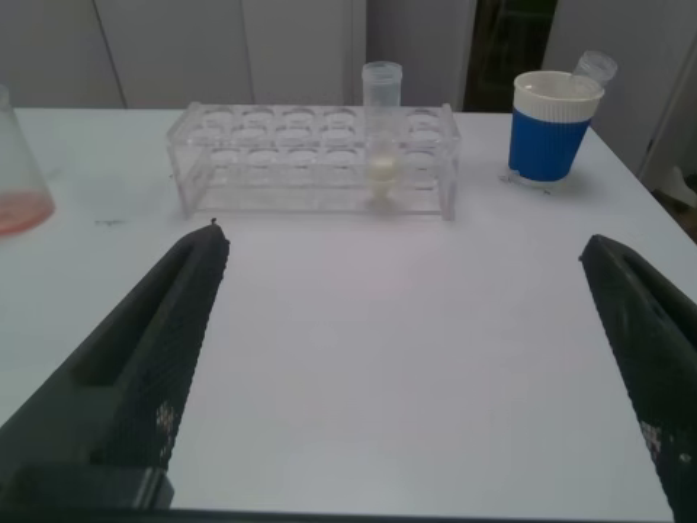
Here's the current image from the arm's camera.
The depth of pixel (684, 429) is 8.0 cm.
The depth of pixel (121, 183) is 47.0 cm.
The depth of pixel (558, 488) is 22.9 cm.
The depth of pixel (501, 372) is 28.3 cm.
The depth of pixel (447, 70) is 117.3 cm.
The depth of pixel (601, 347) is 29.6 cm.
